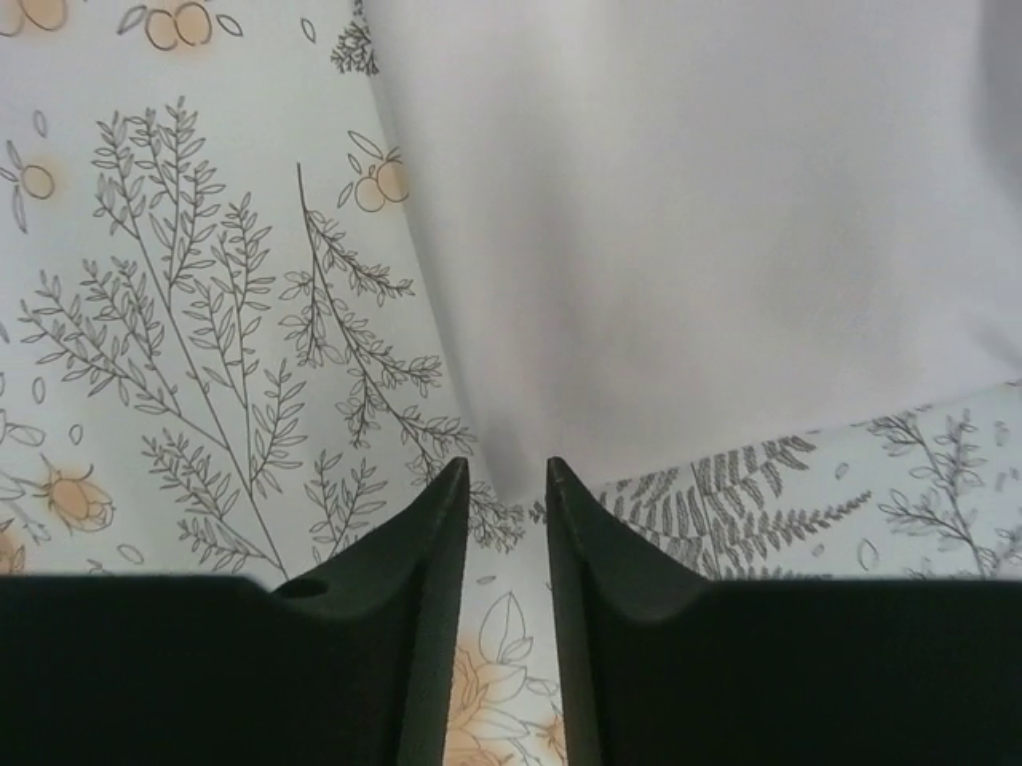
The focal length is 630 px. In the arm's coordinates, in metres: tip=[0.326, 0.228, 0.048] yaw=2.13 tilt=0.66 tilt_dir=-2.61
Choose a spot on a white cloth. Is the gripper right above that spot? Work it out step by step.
White cloth: at (714, 224)
Where the gripper would land: (505, 435)
Gap right in the image ≈ 0.055 m
Gap up in the image ≈ 0.058 m
Image right, in the arm's axes = (cos(yaw), sin(yaw)) = (cos(2.13), sin(2.13)) = (-0.531, 0.848)
Image up, in the arm's axes = (-sin(yaw), cos(yaw)) = (-0.848, -0.531)
Move = gap right × image right + gap up × image up = 0.055 × (-0.531, 0.848) + 0.058 × (-0.848, -0.531) = (-0.078, 0.016) m
Goal = tip + move = (0.326, 0.228) + (-0.078, 0.016) = (0.248, 0.244) m
Distance to move = √((-0.078)² + 0.016²) = 0.080 m
Lined up (within 0.02 m)? 0.080 ≥ 0.02, so no
